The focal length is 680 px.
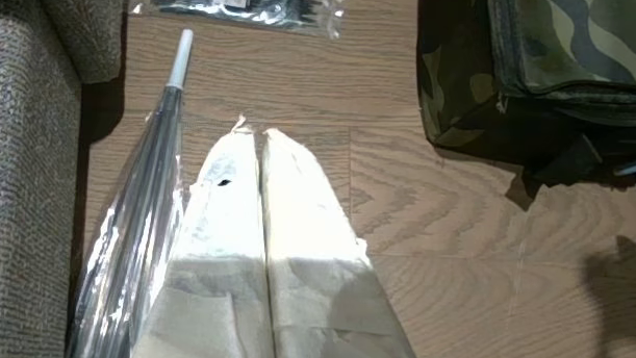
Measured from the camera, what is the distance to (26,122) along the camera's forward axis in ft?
1.237

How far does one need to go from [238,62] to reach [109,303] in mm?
294

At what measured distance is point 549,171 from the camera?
0.654 metres

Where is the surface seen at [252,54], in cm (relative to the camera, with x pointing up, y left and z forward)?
(13.4, 7.6, 73.0)

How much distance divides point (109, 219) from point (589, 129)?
1.427 feet

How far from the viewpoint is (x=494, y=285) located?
0.708m

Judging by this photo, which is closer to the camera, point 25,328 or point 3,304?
point 3,304

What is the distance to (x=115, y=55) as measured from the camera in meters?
0.548

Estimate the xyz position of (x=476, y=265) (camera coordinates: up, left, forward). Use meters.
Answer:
(-0.087, -0.150, 0.710)

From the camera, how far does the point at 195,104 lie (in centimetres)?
70.6

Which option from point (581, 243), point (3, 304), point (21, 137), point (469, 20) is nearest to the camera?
point (3, 304)

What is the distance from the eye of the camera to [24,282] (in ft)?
1.254

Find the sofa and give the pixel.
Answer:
[25,113]

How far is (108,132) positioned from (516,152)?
41.1 cm

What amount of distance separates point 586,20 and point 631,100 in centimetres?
7.4

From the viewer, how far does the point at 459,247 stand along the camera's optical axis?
2.337 ft

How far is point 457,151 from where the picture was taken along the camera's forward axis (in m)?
0.738
